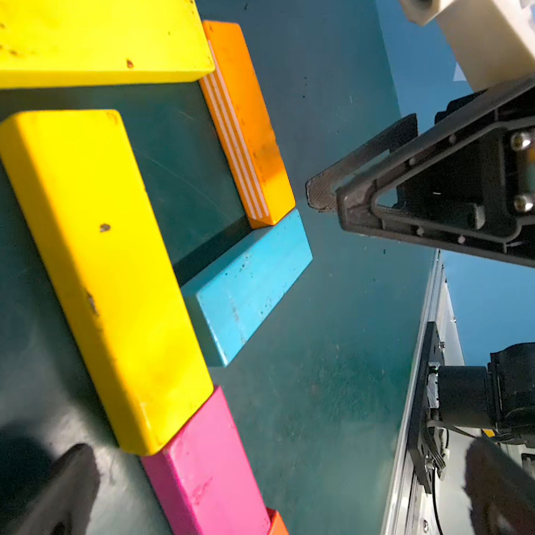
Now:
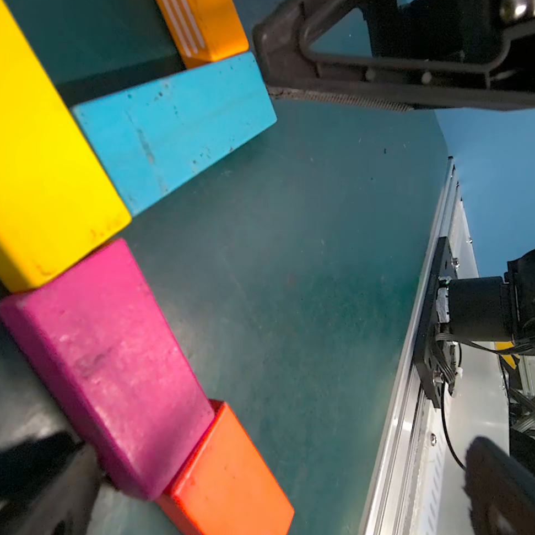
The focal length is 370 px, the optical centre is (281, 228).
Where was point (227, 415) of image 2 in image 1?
[278, 523]
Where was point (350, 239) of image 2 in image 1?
[358, 339]
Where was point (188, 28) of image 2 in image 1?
[257, 202]
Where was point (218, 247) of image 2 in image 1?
[267, 369]
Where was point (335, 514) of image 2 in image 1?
out of view
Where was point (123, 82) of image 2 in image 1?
[212, 249]
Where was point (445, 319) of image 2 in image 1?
[435, 404]
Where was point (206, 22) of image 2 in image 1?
[270, 195]
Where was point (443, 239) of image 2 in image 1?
[431, 324]
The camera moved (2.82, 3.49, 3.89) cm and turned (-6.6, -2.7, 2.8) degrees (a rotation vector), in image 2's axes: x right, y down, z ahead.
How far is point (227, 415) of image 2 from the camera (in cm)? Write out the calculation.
Same point in image 1: (278, 523)
Lens distortion: small, but non-square pixels can throw off triangulation
Depth ≈ 11.9 cm
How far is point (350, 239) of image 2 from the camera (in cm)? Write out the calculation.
Same point in image 1: (358, 339)
Lens distortion: small, but non-square pixels can throw off triangulation
Depth ≈ 24.1 cm
